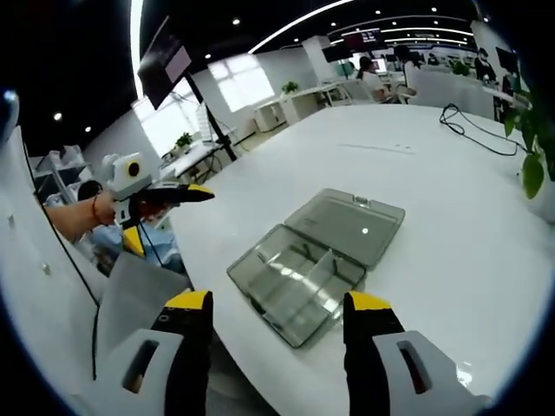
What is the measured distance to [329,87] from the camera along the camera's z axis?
9.668 feet

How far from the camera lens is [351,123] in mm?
683

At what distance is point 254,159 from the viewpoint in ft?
2.46

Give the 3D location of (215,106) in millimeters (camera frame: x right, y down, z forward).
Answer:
(-1701, -2870, 4183)

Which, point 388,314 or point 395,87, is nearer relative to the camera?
point 388,314

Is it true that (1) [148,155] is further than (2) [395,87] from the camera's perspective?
Yes

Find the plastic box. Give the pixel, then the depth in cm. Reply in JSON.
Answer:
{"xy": [261, 277], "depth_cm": 28.1}

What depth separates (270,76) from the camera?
454.7 cm

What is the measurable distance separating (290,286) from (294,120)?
4040 mm

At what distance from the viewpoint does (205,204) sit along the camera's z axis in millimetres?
603

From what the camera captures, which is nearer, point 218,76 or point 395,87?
point 395,87

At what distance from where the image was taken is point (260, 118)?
14.521 ft

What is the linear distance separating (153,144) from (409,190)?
515.1 cm

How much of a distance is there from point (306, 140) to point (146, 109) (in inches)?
196.76

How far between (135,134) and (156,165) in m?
1.10

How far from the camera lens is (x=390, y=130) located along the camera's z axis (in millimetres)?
505

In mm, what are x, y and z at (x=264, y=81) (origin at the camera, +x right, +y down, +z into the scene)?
(-401, -3955, 4560)

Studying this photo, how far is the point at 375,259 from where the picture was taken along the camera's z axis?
0.19 metres
